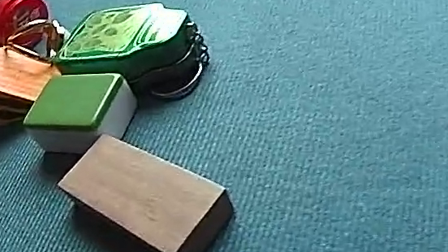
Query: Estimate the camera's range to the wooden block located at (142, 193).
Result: Approx. 16.2 centimeters
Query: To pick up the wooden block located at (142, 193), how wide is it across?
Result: Approx. 2.7 centimeters
